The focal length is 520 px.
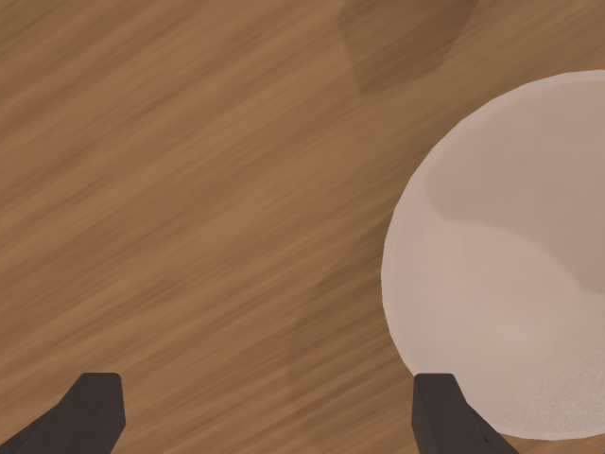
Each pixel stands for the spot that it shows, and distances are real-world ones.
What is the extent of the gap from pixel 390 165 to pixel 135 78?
0.105m

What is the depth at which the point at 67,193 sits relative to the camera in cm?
21.5

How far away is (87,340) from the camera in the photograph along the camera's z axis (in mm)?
232

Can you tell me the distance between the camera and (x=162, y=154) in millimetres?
211

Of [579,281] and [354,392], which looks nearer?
[579,281]

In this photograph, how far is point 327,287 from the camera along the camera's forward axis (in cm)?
22.4

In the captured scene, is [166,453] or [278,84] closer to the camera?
[278,84]

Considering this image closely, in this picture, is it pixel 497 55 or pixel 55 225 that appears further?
pixel 55 225

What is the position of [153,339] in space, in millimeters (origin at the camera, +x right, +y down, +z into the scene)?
(-65, 49, 232)

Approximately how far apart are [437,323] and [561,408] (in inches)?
2.18

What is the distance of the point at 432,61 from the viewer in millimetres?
200

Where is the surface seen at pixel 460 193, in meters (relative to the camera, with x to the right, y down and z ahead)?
(0.063, -0.013, 0.208)

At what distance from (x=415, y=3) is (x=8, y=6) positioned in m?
0.151

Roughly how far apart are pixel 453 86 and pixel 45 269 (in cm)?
18.3

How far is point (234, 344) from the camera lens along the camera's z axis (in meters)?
0.232

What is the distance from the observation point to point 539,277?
0.217 metres

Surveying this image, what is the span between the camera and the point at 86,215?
0.714 feet

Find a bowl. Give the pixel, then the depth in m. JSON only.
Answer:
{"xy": [562, 254], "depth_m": 0.215}
